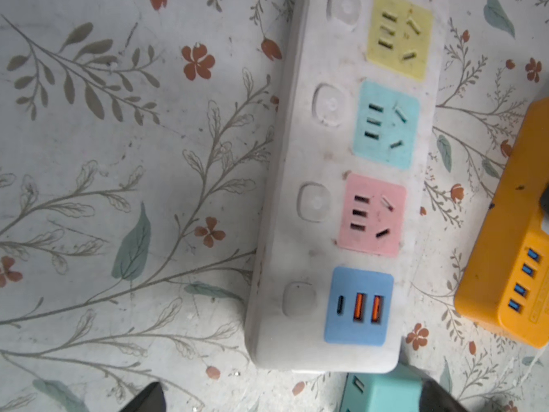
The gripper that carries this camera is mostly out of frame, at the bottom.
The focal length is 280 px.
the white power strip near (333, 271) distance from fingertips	5.5 centimeters
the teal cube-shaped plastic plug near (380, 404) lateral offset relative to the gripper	4.7 centimeters to the right
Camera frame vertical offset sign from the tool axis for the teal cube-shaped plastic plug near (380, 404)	down
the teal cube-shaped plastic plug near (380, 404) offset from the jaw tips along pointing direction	3.1 centimeters
